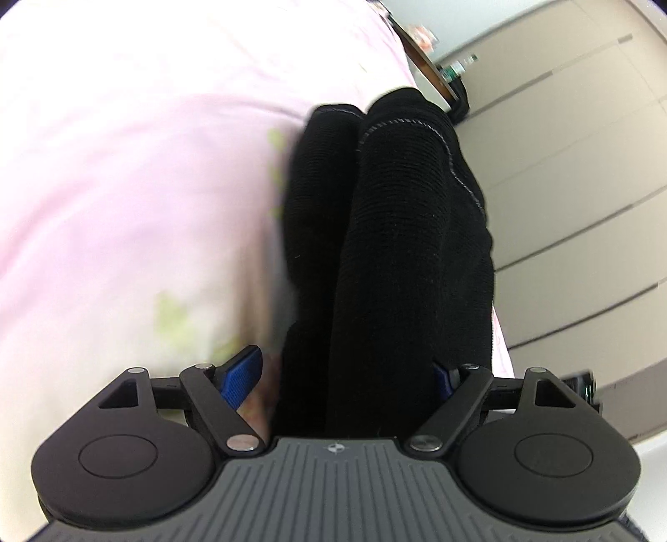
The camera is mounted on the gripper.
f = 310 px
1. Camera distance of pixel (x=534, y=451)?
0.050 m.
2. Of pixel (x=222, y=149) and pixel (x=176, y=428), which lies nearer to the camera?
Pixel (x=176, y=428).
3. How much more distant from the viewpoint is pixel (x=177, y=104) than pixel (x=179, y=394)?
0.080 m.
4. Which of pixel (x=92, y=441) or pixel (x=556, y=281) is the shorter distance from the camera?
Pixel (x=92, y=441).
